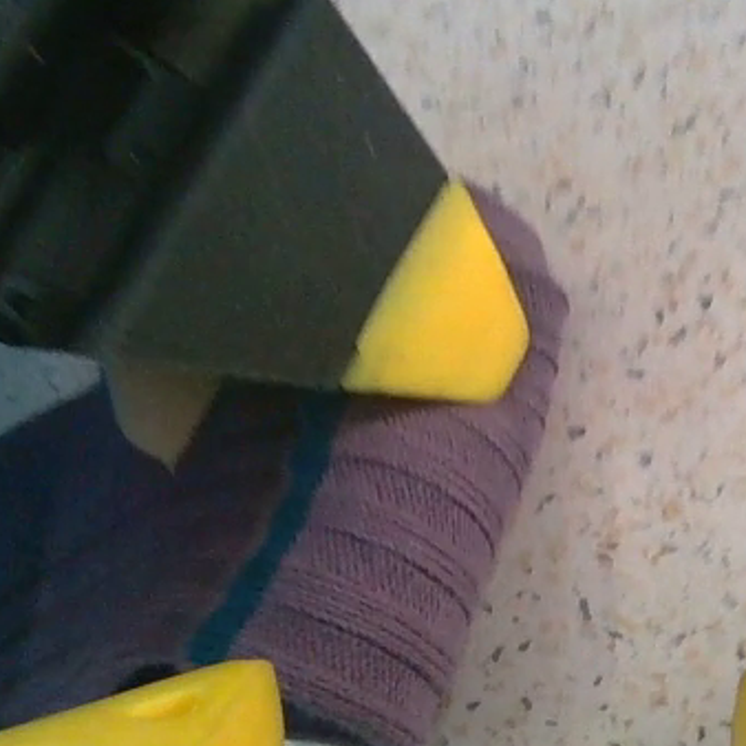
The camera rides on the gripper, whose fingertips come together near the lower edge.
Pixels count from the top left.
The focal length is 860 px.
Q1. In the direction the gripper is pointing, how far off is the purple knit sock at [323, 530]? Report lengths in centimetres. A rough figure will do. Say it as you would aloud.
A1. four centimetres

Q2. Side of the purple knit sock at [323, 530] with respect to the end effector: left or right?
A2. left

